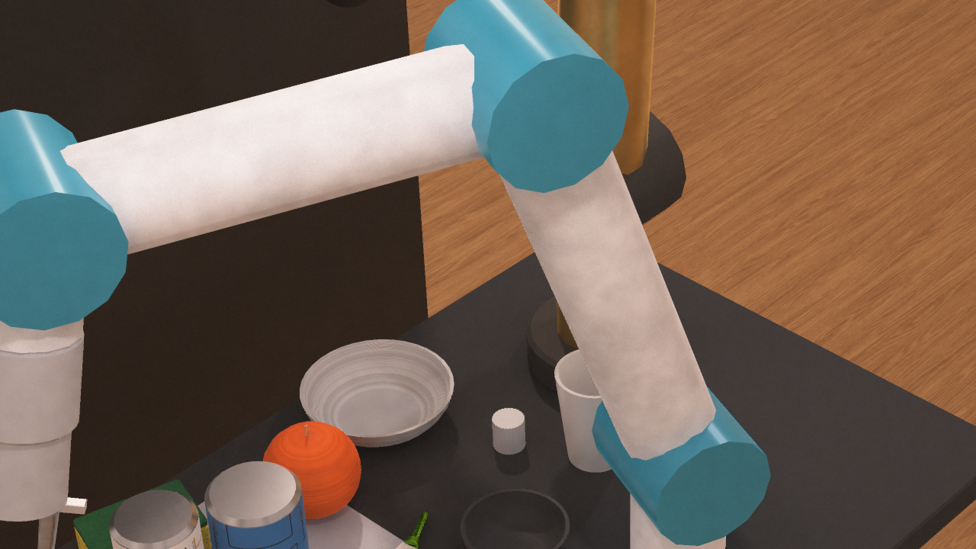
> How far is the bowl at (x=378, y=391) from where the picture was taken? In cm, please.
180 cm.
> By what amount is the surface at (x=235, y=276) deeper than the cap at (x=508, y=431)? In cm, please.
34 cm.
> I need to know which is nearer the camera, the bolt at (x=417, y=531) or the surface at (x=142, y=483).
The bolt at (x=417, y=531).
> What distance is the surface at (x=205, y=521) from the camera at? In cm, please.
162 cm.
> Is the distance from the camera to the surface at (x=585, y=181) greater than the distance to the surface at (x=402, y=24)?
No.
